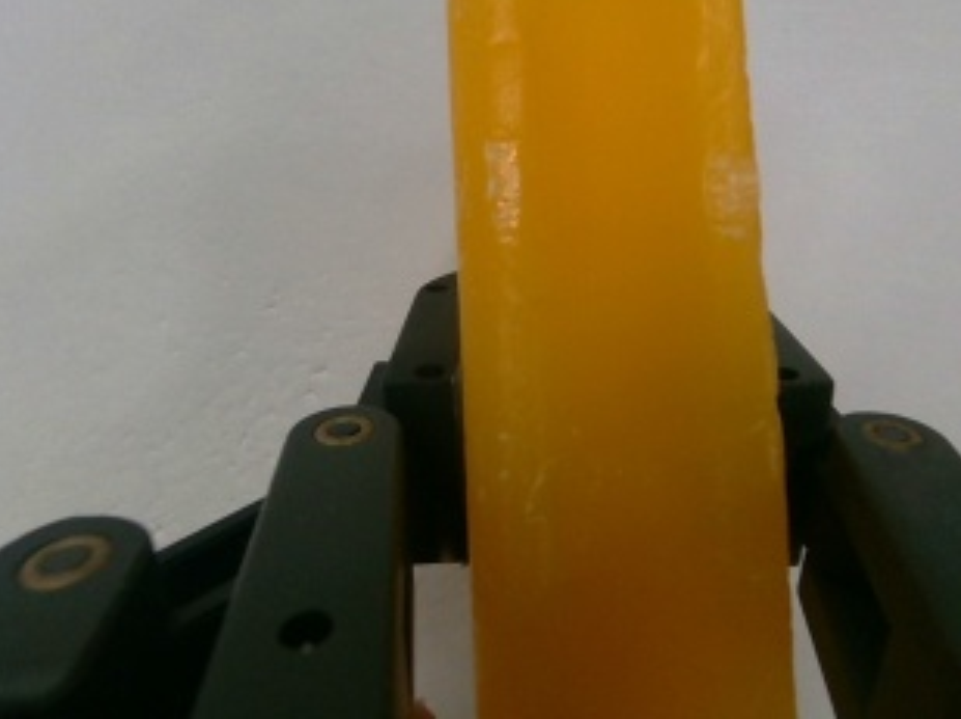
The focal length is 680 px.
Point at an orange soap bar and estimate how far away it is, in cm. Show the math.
Location: (623, 446)
Endpoints: (465, 351), (769, 338)
Apparent size = √((769 − 465)² + (351 − 338)²) = 304 px
Physical size ≈ 3.4 cm
Distance from the camera = focal length × physical size ÷ apparent size = 680 × 3.4 ÷ 304 = 7.6 cm
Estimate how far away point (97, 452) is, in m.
0.12
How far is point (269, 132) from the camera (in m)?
0.13
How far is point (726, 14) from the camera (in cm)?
7.9
